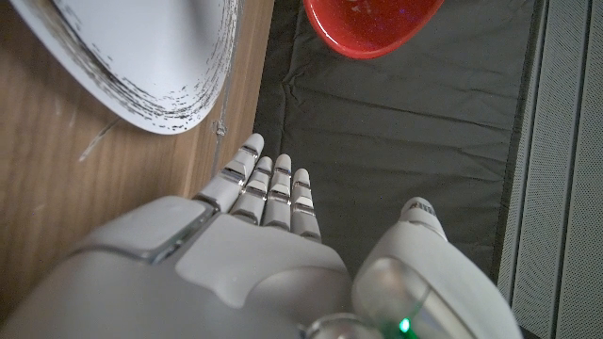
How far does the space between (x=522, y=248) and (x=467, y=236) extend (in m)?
0.89

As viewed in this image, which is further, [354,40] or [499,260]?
[499,260]

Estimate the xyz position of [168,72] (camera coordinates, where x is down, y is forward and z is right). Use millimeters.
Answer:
(-78, 169, -111)

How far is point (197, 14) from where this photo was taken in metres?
0.20

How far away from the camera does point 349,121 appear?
62.6 centimetres

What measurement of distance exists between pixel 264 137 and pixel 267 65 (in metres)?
0.19

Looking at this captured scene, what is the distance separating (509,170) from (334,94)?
643 mm

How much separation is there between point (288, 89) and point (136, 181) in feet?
1.65

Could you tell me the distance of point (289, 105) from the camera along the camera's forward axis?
1.959ft

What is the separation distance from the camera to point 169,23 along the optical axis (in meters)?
0.16

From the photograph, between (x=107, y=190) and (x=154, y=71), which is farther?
(x=154, y=71)

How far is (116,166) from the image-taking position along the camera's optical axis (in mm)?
135

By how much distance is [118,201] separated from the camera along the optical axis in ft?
0.47

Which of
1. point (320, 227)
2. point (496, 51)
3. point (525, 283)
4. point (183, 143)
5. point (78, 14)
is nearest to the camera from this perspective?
point (78, 14)

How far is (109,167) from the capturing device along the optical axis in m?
0.13

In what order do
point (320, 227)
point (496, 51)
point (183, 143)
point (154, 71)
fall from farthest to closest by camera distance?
1. point (496, 51)
2. point (320, 227)
3. point (183, 143)
4. point (154, 71)

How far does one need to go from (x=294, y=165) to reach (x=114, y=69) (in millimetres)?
494

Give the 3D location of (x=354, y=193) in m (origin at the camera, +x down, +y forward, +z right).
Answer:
(0.047, 0.635, 0.151)

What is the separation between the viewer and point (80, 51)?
3.68 inches

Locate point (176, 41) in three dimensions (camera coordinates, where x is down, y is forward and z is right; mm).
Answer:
(-103, 173, -106)

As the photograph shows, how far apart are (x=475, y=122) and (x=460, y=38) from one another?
0.26 metres

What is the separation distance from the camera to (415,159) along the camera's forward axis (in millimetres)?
664

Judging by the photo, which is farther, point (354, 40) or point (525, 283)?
point (525, 283)
